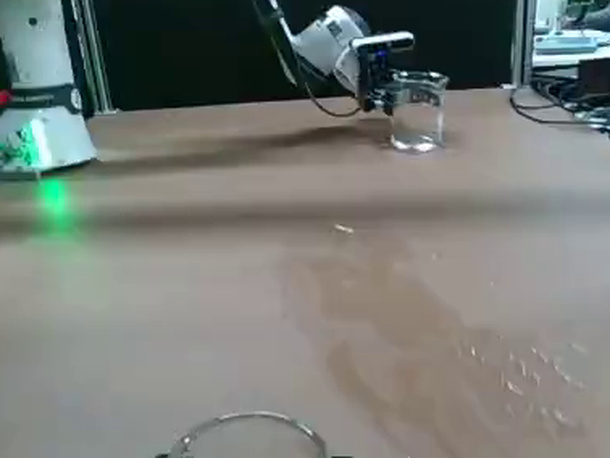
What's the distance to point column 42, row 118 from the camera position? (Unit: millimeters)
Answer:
roughly 1102 mm
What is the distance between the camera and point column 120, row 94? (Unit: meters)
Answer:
roughly 1.813 m
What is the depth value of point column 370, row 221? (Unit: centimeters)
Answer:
roughly 76.8 cm
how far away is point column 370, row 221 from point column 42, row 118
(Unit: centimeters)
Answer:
roughly 66.3 cm
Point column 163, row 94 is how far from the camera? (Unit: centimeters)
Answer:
roughly 179.7 cm
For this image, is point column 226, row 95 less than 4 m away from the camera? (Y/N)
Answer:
Y
